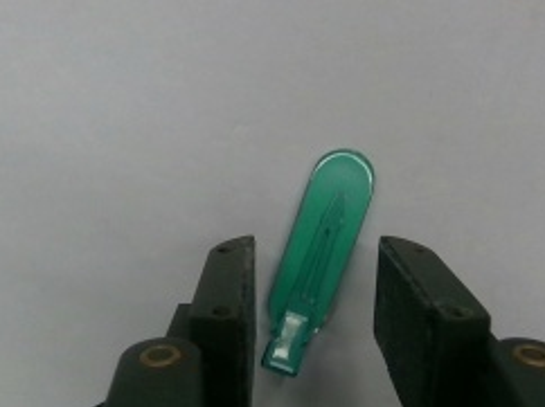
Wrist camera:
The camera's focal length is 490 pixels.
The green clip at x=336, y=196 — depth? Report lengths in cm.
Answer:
11.6
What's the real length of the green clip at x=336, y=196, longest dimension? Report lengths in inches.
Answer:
2.2
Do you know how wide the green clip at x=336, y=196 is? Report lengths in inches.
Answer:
0.6
